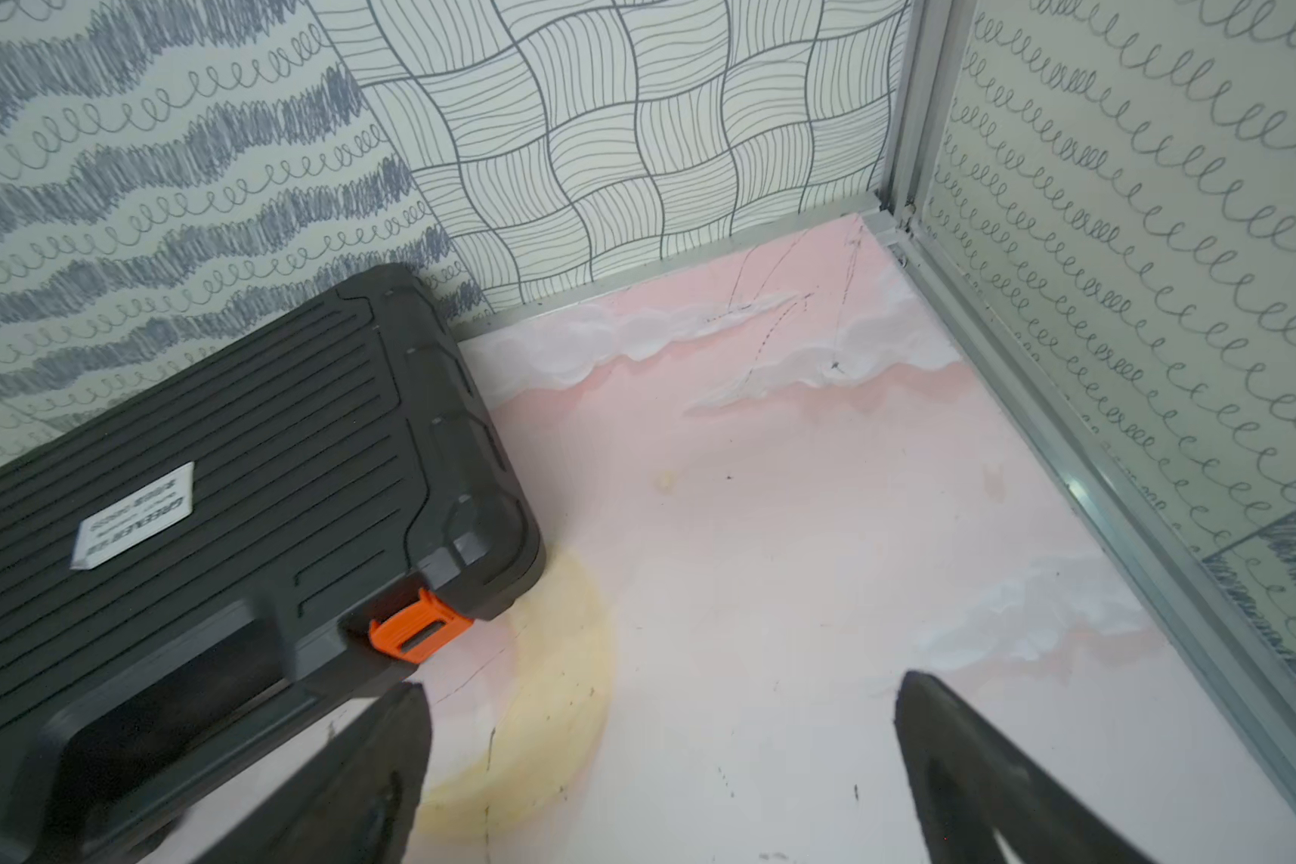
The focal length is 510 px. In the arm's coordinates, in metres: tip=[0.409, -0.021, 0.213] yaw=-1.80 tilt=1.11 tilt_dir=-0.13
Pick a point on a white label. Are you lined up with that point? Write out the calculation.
White label: pixel (159, 506)
Where the gripper would land if lowered straight down: (733, 777)
Error right in the picture ≈ -0.333 m
Error up in the picture ≈ 0.124 m
Picture right, in the arm's axes = (cos(yaw), sin(yaw)) = (cos(-1.80), sin(-1.80)) = (-0.227, -0.974)
Picture up, in the arm's axes = (-sin(yaw), cos(yaw)) = (0.974, -0.227)
Move = error right · picture right + error up · picture up = -0.333 · (-0.227, -0.974) + 0.124 · (0.974, -0.227) = (0.196, 0.296) m
Goal = tip + move = (0.409, -0.021) + (0.196, 0.296) = (0.605, 0.275) m
Distance to move = √(0.196² + 0.296²) = 0.355 m
Lined up (within 0.02 m)? 0.355 ≥ 0.02, so no
